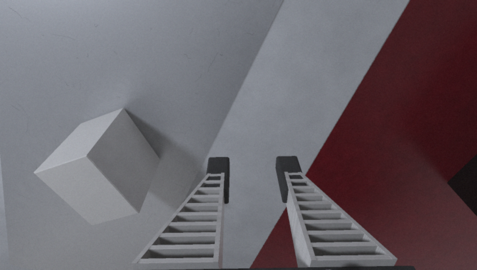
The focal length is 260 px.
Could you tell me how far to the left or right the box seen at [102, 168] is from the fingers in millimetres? Lining my fingers up with the box seen at [102, 168] takes a sideways move of 120mm left.
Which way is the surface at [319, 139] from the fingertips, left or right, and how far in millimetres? The lateral offset of the surface at [319, 139] from the gripper fingertips is 85mm right.
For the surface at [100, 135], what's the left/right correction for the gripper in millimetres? The lateral shift required before the jaws line up with the surface at [100, 135] is 127mm left.
